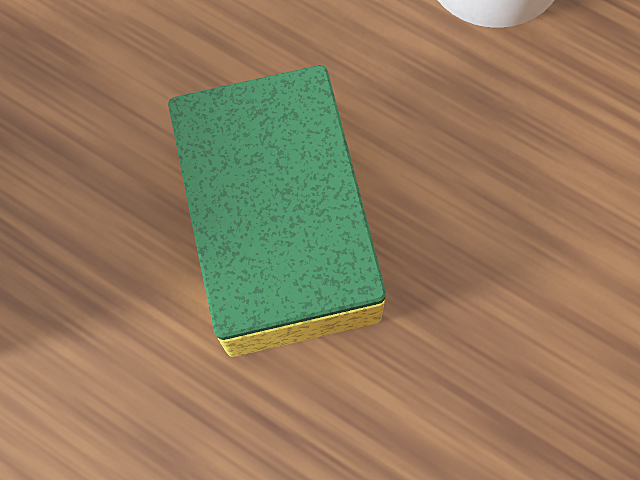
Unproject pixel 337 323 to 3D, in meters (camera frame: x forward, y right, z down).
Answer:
(0.331, 0.006, 0.030)

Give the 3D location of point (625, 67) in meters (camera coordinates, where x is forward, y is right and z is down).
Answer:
(0.379, 0.124, -0.070)

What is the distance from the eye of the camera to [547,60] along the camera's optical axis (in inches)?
14.99

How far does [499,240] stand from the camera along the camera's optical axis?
35.8 centimetres

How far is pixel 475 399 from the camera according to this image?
1.114ft

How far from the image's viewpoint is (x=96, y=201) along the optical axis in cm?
36.6

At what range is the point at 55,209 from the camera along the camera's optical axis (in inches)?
14.40

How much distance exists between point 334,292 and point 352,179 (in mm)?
41

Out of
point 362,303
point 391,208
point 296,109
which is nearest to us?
point 362,303

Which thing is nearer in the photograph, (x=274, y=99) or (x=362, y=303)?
(x=362, y=303)

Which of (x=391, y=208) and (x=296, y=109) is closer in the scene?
(x=296, y=109)

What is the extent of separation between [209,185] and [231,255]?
27 millimetres

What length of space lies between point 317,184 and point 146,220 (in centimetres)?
7.7

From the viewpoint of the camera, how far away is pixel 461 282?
353 mm

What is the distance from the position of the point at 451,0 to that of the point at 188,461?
20.8cm

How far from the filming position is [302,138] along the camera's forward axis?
1.089 ft

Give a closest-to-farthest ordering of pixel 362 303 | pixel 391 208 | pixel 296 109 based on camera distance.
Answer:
1. pixel 362 303
2. pixel 296 109
3. pixel 391 208

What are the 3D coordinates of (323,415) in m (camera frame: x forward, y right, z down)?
(0.339, 0.001, 0.064)

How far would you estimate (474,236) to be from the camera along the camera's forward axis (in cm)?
35.8

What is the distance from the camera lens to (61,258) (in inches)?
14.15

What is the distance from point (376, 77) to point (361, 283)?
104 mm

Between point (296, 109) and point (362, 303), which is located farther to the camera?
point (296, 109)

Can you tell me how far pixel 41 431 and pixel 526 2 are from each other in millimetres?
245
